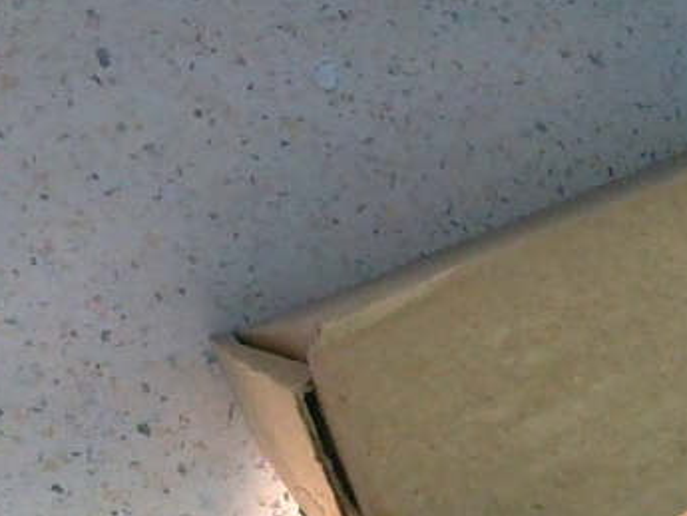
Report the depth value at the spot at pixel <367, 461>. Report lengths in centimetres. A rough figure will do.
9 centimetres
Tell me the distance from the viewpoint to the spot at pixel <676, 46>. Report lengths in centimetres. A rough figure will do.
27 centimetres
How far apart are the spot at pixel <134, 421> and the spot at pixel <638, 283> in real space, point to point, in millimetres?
160 millimetres
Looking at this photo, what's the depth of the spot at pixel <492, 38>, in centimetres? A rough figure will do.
25 centimetres
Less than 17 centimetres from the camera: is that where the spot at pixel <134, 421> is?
No
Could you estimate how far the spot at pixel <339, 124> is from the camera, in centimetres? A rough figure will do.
24 centimetres
